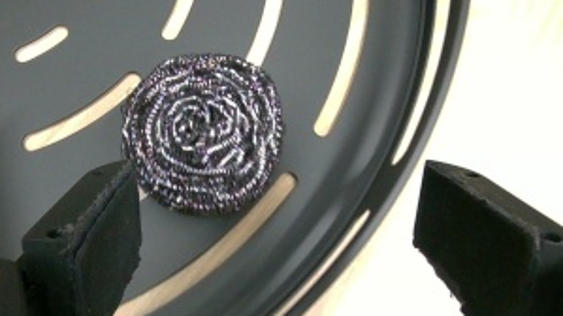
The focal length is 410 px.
To fit around the round steel-wool scourer at <204, 134>, the fingers should spread 5.4 centimetres.
Along the camera's viewing axis, the round steel-wool scourer at <204, 134> is 13.3 centimetres out.
